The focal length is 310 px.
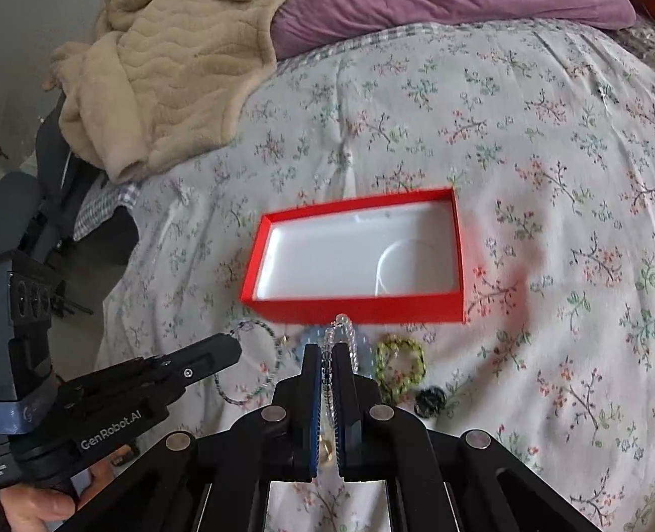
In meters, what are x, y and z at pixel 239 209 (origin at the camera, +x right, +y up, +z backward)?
(-0.117, 0.075, -0.399)

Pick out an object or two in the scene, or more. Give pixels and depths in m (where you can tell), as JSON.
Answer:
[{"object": "clear bead strand", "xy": [329, 352]}, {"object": "red box", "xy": [357, 309], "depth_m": 0.233}]

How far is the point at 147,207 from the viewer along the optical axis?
611 mm

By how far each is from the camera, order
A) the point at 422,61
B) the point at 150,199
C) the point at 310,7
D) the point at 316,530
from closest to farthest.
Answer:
the point at 316,530 < the point at 422,61 < the point at 310,7 < the point at 150,199

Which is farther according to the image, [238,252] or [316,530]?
[238,252]

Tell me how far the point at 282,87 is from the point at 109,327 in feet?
1.80

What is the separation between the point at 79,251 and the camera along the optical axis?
5.809ft

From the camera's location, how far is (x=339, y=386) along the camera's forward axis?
0.09 m

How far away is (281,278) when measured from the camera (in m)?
0.28

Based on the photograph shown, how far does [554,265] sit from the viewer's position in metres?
0.21

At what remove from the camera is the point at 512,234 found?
24.1 centimetres

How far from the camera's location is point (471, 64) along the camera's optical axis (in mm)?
311

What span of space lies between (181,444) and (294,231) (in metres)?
0.25

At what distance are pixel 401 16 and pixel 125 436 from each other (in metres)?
0.67

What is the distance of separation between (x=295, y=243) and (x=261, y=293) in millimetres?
56

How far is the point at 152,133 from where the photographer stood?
608 mm

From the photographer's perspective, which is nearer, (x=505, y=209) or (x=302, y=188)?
(x=505, y=209)

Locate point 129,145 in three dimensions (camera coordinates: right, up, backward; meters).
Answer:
(-0.445, 0.274, -0.557)
